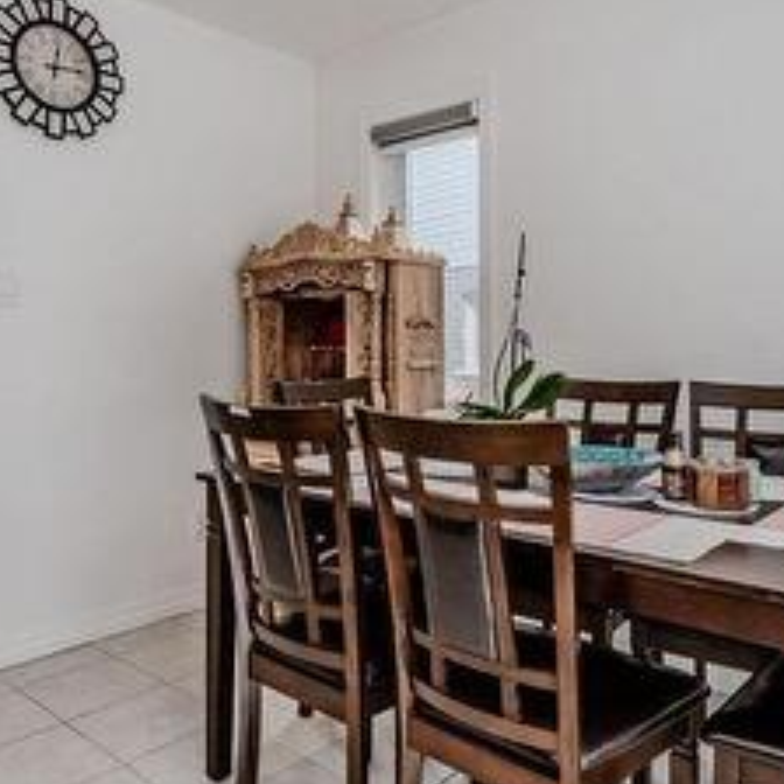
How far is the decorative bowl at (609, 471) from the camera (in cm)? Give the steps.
Edges: (570, 461), (658, 465)
Physical size ~ 20.3 cm
Apparent size = sqrt((658 - 570)**2 + (465 - 461)**2) = 88 px
Focal length ~ 780 px
Distance = focal length * physical size / apparent size = 780 * 20.3 / 88 = 179.9 cm
